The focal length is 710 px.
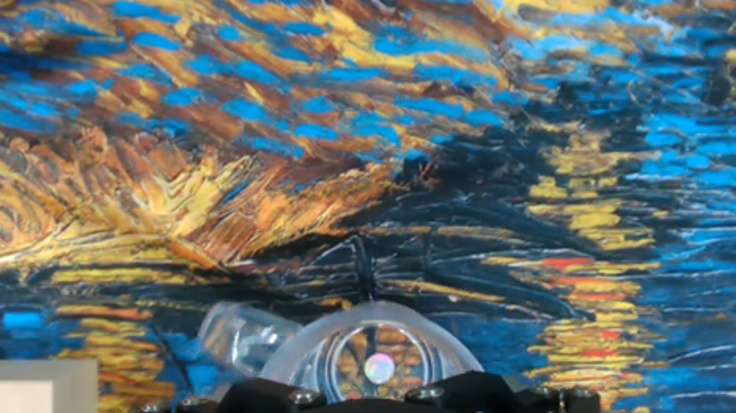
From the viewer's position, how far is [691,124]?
0.378 metres

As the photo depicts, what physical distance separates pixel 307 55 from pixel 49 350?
207 millimetres

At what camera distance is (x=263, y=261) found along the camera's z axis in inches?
14.78

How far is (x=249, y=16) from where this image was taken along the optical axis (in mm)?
381

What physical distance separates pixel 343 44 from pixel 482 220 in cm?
12.0

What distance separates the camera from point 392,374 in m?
0.373

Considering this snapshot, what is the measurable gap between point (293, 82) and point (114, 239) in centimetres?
12.6

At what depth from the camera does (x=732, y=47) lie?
38.1 cm

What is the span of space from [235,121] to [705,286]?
26.3 centimetres

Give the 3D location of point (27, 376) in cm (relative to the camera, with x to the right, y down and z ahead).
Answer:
(-15.9, 7.9, 33.4)

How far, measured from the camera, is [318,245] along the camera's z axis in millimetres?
376

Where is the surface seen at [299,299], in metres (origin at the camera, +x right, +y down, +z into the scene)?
(-0.036, 0.049, 0.375)

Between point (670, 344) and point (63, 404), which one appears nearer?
point (63, 404)

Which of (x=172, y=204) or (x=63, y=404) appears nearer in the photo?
(x=63, y=404)

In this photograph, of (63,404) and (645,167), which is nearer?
(63,404)

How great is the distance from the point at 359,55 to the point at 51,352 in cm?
22.6

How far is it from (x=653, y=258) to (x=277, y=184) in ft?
0.665

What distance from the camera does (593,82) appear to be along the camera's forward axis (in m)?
0.380

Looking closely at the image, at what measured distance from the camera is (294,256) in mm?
376

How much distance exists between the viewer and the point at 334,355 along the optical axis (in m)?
0.374

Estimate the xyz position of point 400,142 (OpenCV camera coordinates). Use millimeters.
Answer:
(17, -34, 378)
